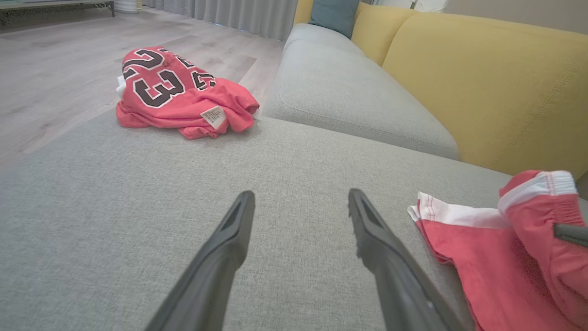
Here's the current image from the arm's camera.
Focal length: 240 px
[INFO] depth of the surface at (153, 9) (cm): 318.6
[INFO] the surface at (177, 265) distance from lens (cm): 17.5
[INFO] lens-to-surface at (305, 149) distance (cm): 34.6
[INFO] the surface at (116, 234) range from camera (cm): 18.5
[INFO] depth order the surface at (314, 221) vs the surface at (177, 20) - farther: surface at (177, 20)
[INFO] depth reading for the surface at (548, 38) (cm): 55.0
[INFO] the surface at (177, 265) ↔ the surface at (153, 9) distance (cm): 409.7
